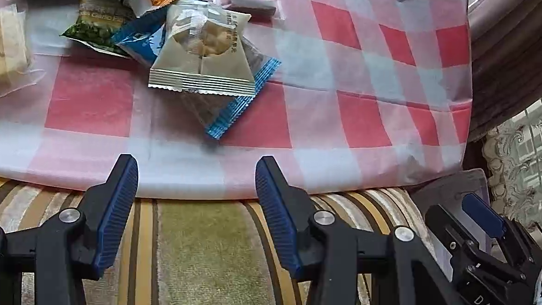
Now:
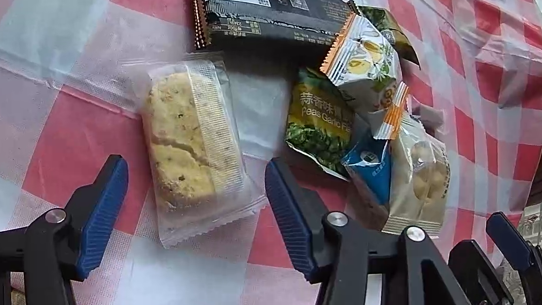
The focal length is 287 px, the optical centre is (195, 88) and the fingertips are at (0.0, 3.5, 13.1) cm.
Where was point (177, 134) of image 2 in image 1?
out of view
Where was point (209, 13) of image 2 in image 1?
out of view
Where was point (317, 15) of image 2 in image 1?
out of view
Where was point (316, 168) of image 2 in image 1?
[96, 52]
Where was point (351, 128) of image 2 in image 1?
[126, 20]
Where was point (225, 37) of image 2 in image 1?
out of view
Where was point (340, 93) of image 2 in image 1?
out of view
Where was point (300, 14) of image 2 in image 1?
out of view
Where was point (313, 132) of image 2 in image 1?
[80, 24]
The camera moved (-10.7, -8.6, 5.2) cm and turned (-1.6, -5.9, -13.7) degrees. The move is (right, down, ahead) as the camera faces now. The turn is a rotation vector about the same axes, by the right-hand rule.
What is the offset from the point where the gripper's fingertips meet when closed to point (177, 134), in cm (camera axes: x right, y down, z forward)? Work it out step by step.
In image 1: out of view, so can't triangulate
Depth ≈ 12.2 cm
Right of the camera = (x - centre x) * depth / focal length = (177 - 195) * 12.2 / 287 = -0.8 cm
Down from the camera = (y - centre y) * depth / focal length = (134 - 88) * 12.2 / 287 = 2.0 cm
From the fingertips = (right, down, depth) - fingertips = (-0.8, 2.0, 12.2) - (0.0, 3.5, 13.1) = (-0.8, -1.5, -0.9) cm
Would the fingertips close on that exact spot? maybe
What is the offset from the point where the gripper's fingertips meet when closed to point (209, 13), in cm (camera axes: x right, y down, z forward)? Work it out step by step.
In image 1: out of view, so can't triangulate
Depth ≈ 14.5 cm
Right of the camera = (x - centre x) * depth / focal length = (209 - 195) * 14.5 / 287 = 0.7 cm
Down from the camera = (y - centre y) * depth / focal length = (13 - 88) * 14.5 / 287 = -3.8 cm
From the fingertips = (right, down, depth) - fingertips = (0.7, -3.8, 14.5) - (0.0, 3.5, 13.1) = (0.7, -7.3, 1.4) cm
Would the fingertips close on that exact spot? no
